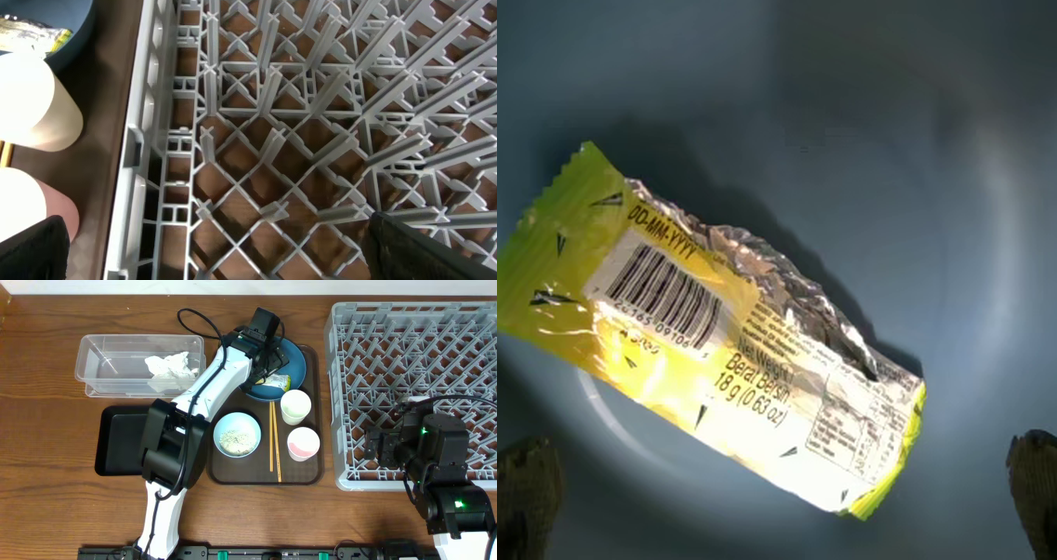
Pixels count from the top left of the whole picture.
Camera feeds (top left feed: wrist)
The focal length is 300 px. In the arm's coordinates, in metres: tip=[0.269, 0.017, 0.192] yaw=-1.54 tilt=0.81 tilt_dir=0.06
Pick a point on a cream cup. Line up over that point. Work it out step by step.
Cream cup: at (18, 103)
Spot straight below the gripper: (218, 246)
Offset right in the picture ≈ -0.158 m
Offset up in the picture ≈ 0.105 m
Picture right, in the arm's axes = (cos(yaw), sin(yaw)) = (cos(-1.54), sin(-1.54)) = (0.031, -1.000)
Picture up, in the arm's axes = (-sin(yaw), cos(yaw)) = (1.000, 0.031)
Move = offset right * picture right + offset up * picture up = -0.158 * (0.031, -1.000) + 0.105 * (1.000, 0.031) = (0.100, 0.161) m
Goal = tip + move = (0.269, 0.017) + (0.100, 0.161) = (0.369, 0.178) m
Distance to move = sqrt(0.100^2 + 0.161^2) = 0.190 m
Lined up already (within 0.02 m)? 0.190 >= 0.02, so no
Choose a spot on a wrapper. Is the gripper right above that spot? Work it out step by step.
Wrapper: at (9, 32)
Spot straight below the gripper: (218, 246)
Offset right in the picture ≈ -0.225 m
Offset up in the picture ≈ 0.215 m
Picture right, in the arm's axes = (cos(yaw), sin(yaw)) = (cos(-1.54), sin(-1.54)) = (0.031, -1.000)
Picture up, in the arm's axes = (-sin(yaw), cos(yaw)) = (1.000, 0.031)
Move = offset right * picture right + offset up * picture up = -0.225 * (0.031, -1.000) + 0.215 * (1.000, 0.031) = (0.208, 0.232) m
Goal = tip + move = (0.269, 0.017) + (0.208, 0.232) = (0.477, 0.249) m
Distance to move = sqrt(0.208^2 + 0.232^2) = 0.312 m
Lined up (within 0.02 m)? 0.312 >= 0.02, so no
